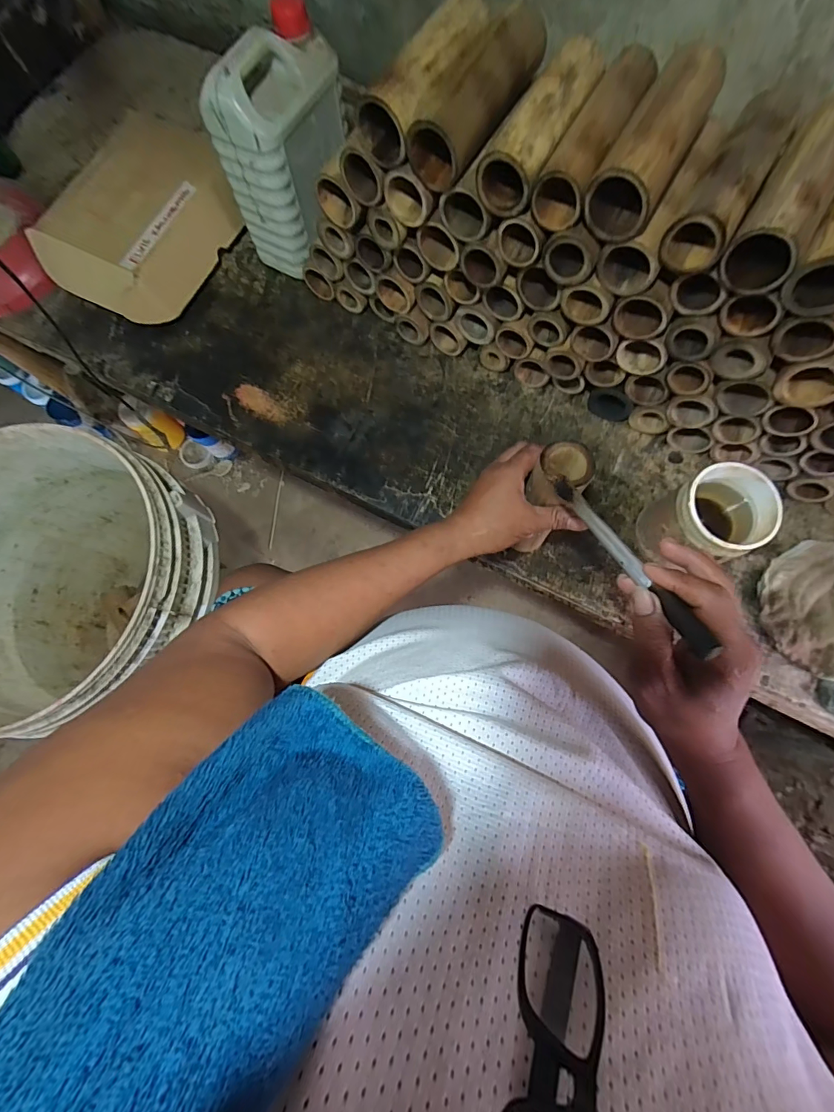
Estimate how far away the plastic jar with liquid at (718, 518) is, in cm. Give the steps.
Opposite edges: (641, 556), (776, 488)
Actual size across the line of sight ≈ 17.5 cm
Apparent size = √((776 - 641)² + (556 - 488)²) = 151 px
Focal length ≈ 440 px
Distance from the camera = focal length × actual size / apparent size = 440 × 17.5 / 151 = 51.0 cm
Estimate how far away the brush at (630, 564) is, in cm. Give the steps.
Opposite edges: (561, 477), (713, 656)
Actual size across the line of sight ≈ 17.7 cm
Apparent size = √((713 - 561)² + (656 - 477)²) = 235 px
Distance from the camera = focal length × actual size / apparent size = 440 × 17.7 / 235 = 33.1 cm
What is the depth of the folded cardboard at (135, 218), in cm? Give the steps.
Opposite edges: (205, 135), (70, 293)
Actual size across the line of sight ≈ 31.8 cm
Apparent size = √((205 - 70)² + (293 - 135)²) = 208 px
Distance from the camera = focal length × actual size / apparent size = 440 × 31.8 / 208 = 67.3 cm
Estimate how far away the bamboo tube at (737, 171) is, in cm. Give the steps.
Opposite edges: (786, 92), (674, 275)
Actual size across the line of sight ≈ 19.2 cm
Apparent size = √((786 - 674)² + (275 - 92)²) = 215 px
Distance from the camera = focal length × actual size / apparent size = 440 × 19.2 / 215 = 39.3 cm
